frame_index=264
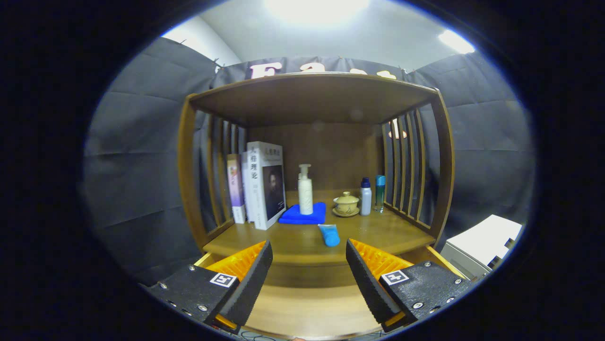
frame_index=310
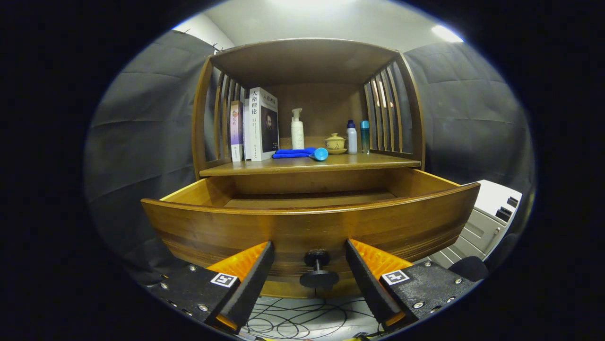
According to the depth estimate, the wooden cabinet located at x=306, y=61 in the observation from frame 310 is 363 millimeters from the camera.
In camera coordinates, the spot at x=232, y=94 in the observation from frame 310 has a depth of 419 millimeters.
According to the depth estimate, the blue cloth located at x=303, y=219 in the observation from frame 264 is 430 millimeters from the camera.
